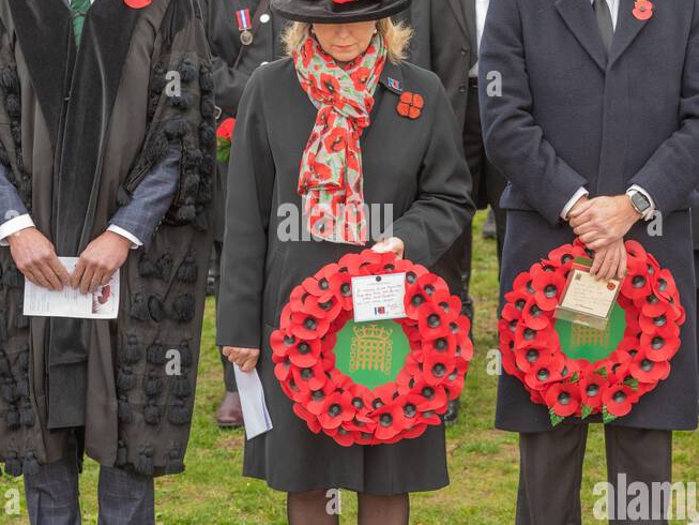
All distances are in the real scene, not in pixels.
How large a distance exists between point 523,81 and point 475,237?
5.84m

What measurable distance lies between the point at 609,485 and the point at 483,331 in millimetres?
3804

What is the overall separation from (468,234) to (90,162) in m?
3.26

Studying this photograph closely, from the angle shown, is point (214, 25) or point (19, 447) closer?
point (19, 447)

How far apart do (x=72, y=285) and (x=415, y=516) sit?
2176mm

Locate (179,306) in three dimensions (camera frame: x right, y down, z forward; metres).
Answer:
(-0.53, 0.14, 5.82)

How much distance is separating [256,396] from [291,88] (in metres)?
0.94

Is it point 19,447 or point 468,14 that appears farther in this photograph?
point 468,14

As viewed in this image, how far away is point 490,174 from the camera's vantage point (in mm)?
8039

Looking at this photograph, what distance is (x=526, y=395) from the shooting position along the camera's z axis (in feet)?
19.1

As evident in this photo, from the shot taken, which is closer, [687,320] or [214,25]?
[687,320]

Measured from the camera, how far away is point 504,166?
5752mm

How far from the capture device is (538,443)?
590cm

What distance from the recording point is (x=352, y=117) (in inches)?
218

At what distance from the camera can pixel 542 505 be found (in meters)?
5.91

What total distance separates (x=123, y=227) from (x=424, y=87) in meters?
1.00

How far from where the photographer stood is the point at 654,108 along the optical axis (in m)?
5.75

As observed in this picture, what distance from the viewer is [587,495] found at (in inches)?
293

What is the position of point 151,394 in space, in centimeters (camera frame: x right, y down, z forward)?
(-61, 41, 577)

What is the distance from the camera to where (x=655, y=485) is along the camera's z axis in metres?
5.84

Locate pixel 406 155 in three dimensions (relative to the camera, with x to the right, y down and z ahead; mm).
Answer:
(170, -319, 5590)
